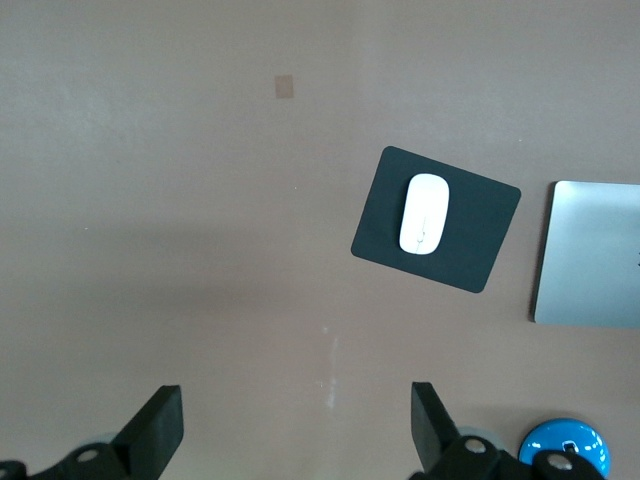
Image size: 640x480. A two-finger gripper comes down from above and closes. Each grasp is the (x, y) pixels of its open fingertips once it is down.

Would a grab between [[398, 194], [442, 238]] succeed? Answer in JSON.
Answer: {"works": true}

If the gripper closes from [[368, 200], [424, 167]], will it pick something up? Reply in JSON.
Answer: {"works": false, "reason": "slips"}

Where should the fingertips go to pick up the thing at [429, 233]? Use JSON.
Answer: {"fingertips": [[394, 211], [449, 217]]}

